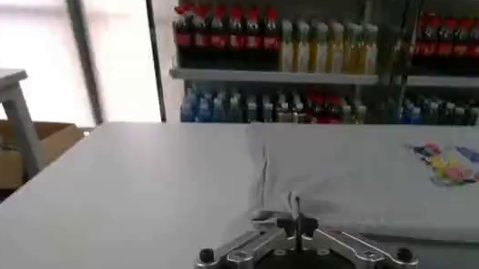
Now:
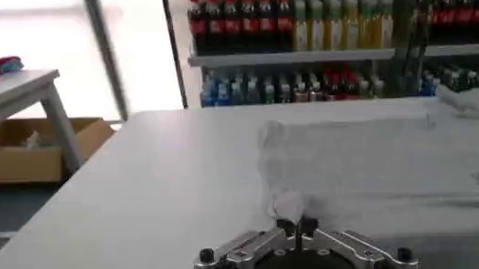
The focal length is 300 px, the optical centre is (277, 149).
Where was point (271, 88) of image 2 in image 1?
[253, 106]
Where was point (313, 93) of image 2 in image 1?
[296, 114]
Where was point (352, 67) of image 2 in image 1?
[336, 91]
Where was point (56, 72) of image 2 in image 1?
[23, 72]
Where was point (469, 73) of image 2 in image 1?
[447, 105]
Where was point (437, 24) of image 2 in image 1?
[419, 56]
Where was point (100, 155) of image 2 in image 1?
[54, 168]
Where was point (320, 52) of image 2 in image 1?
[304, 74]
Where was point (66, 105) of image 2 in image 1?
[37, 108]
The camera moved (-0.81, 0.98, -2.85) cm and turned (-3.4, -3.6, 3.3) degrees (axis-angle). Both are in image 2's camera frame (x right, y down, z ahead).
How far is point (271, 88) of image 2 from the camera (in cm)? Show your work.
Same point in image 1: (253, 106)
Lens distortion: small
Corrected for the turn = (253, 106) rotated by (3.4, 3.6, -3.3) degrees = (269, 89)
Parallax in x = 269 - 271 = -2 px, too small to triangulate
Depth ≈ 135.7 cm
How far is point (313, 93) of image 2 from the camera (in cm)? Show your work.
Same point in image 1: (296, 114)
Lens distortion: small
Corrected for the turn = (296, 114) rotated by (3.4, 3.6, -3.3) degrees = (313, 94)
Parallax in y = 94 - 93 = 1 px, too small to triangulate
Depth ≈ 135.2 cm
